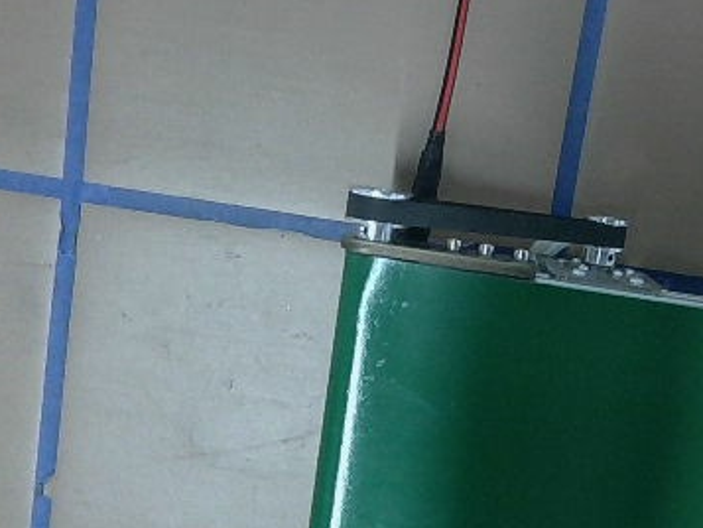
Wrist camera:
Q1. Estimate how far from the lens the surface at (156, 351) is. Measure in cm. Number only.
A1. 47.1

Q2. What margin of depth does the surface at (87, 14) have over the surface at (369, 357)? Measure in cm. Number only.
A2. 6.7

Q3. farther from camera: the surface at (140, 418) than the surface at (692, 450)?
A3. Yes.

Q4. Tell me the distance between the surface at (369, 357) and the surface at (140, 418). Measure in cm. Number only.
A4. 15.2

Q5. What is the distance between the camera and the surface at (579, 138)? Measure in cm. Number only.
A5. 43.1

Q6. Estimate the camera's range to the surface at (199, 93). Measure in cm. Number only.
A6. 45.0

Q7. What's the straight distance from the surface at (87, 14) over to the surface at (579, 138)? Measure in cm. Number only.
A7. 24.3

